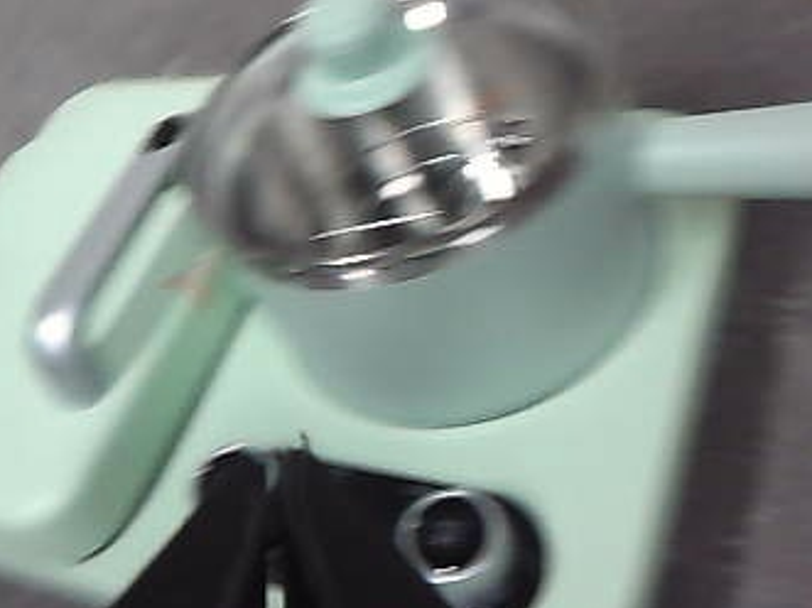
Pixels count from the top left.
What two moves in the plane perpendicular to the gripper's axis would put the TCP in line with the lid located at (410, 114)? Right: 0.046m, then down: 0.026m.
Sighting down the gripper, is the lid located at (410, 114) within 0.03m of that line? No.
